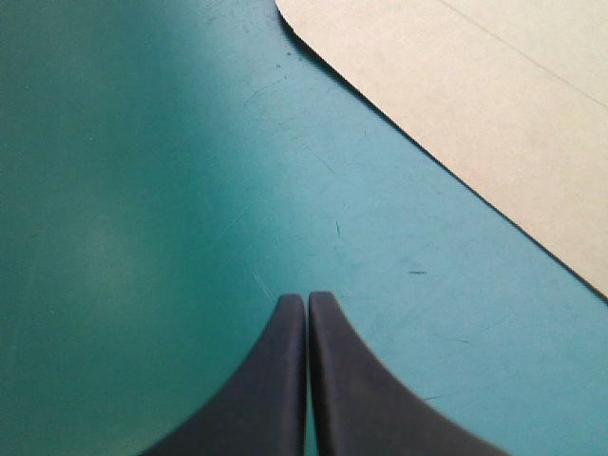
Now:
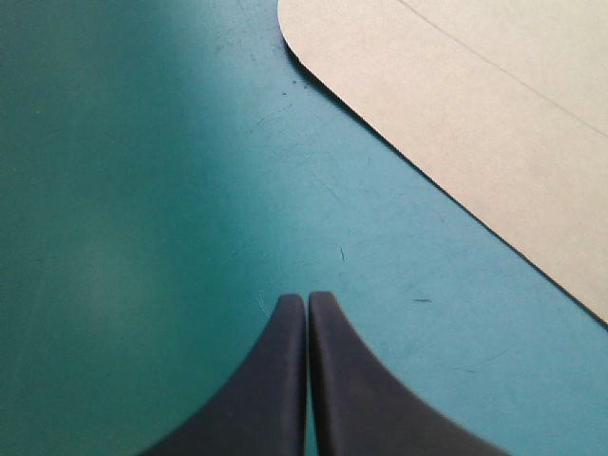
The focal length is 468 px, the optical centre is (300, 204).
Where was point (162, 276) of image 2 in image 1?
[157, 251]
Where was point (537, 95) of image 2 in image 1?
[535, 65]
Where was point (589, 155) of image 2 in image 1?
[587, 125]
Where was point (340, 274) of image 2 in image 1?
[335, 247]
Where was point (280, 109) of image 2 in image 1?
[274, 82]
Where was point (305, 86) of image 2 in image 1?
[300, 58]
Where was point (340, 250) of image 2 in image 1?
[335, 223]
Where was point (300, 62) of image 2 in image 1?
[295, 33]
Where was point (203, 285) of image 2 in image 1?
[198, 259]
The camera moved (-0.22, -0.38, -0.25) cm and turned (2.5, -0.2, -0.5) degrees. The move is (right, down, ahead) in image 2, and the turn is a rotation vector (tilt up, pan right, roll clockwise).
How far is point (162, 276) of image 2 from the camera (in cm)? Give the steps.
Match in image 1: (157, 251)
Lens distortion: small
With the camera's turn undone = (157, 251) rotated by (-2.5, 0.2, 0.5) degrees = (158, 270)
Parallax in y = 270 - 276 = -6 px, too small to triangulate
Estimated depth ≈ 28.5 cm
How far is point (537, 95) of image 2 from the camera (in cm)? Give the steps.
Match in image 1: (535, 65)
Lens distortion: small
With the camera's turn undone = (535, 65) rotated by (-2.5, 0.2, 0.5) degrees = (535, 89)
Parallax in y = 89 - 95 = -6 px, too small to triangulate
Estimated depth ≈ 32.5 cm
